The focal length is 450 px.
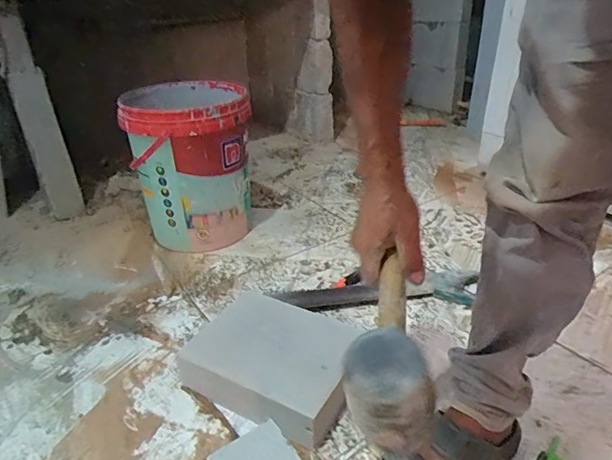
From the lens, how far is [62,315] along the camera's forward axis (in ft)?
3.06

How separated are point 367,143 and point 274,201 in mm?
928

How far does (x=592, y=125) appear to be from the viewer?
0.47 metres

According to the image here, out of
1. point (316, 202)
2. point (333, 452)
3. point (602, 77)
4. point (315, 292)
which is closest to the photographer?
point (602, 77)

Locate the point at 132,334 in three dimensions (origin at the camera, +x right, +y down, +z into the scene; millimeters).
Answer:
(-336, 201, 880)

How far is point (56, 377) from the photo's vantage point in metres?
0.79

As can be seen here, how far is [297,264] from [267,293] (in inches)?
5.77

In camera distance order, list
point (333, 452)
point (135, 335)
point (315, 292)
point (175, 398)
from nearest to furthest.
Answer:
point (333, 452), point (175, 398), point (135, 335), point (315, 292)

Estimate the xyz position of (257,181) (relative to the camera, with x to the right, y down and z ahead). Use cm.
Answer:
(-15.9, -16.2, 150.4)

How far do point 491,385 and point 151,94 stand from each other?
3.371 feet

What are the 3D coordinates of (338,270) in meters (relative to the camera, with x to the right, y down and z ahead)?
(0.077, 0.096, 1.061)

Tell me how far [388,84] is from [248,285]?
0.66m

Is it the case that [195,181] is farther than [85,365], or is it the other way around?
[195,181]

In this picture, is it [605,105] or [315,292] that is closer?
[605,105]

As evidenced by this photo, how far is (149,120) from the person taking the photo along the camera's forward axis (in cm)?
96.4

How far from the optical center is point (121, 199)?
1.44 meters

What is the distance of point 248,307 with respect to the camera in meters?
0.89

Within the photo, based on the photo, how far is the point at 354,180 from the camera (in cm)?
150.6

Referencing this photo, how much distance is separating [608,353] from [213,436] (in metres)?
0.70

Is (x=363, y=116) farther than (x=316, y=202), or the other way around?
(x=316, y=202)

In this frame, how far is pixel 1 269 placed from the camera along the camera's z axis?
1.07 m

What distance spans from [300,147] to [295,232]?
0.63 m

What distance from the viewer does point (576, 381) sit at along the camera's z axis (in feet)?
2.52
